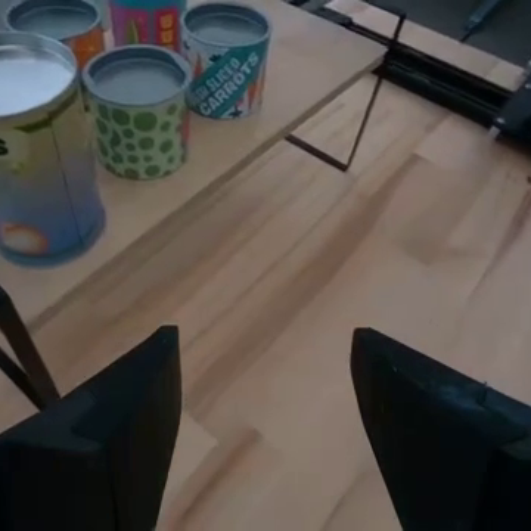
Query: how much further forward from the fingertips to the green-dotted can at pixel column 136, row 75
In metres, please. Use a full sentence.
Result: The remaining forward travel before the fingers are even with the green-dotted can at pixel column 136, row 75 is 0.212 metres.
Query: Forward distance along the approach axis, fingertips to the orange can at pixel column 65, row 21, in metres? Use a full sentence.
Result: The fingertips would draw even with the orange can at pixel column 65, row 21 after a forward move of 0.263 metres.
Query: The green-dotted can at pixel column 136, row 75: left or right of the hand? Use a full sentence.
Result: Relative to the end effector, the green-dotted can at pixel column 136, row 75 falls on the left.
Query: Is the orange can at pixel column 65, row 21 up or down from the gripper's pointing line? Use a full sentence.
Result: In the end effector's frame, the vertical direction toward the orange can at pixel column 65, row 21 is up.
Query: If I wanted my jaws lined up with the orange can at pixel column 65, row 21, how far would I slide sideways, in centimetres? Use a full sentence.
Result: Centering the tool tip on the orange can at pixel column 65, row 21 calls for a sideways translation of 12.3 centimetres left.
